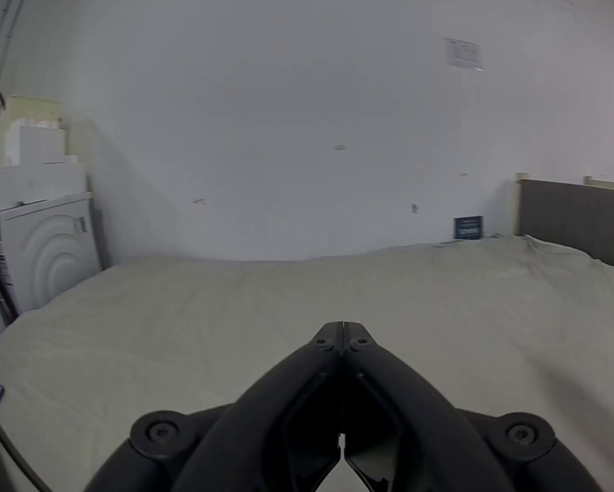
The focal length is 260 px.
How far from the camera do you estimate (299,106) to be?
3.329 feet

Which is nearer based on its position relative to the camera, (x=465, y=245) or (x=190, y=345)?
(x=190, y=345)

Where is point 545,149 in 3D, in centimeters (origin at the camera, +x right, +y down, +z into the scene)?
(140.5, -52.8, 103.1)

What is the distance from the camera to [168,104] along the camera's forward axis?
39.53 inches

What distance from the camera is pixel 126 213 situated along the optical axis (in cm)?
115.1

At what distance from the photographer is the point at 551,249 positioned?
0.746 meters

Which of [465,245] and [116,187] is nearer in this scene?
[465,245]

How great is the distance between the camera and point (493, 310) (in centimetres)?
55.5

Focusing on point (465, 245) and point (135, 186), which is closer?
point (465, 245)

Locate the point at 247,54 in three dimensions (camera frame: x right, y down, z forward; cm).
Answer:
(-29.7, -83.2, 94.2)

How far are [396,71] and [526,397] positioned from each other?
1257 millimetres

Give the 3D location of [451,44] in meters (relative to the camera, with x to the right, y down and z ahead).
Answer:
(0.700, -0.995, 0.895)

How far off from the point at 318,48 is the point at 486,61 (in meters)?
0.905

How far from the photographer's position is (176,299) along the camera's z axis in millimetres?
757

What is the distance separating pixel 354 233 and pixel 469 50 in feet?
3.757

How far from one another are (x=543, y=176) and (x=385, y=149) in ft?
3.463

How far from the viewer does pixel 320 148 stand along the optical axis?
1.066 m

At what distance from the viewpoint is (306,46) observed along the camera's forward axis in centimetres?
93.0

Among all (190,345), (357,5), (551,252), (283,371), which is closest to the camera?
(283,371)

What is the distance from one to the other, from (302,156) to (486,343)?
95.4 cm

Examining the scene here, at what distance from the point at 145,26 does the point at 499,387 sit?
189.2 cm

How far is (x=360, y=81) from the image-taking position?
0.977m

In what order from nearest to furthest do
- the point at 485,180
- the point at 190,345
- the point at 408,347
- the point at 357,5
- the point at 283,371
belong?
the point at 283,371
the point at 408,347
the point at 190,345
the point at 357,5
the point at 485,180
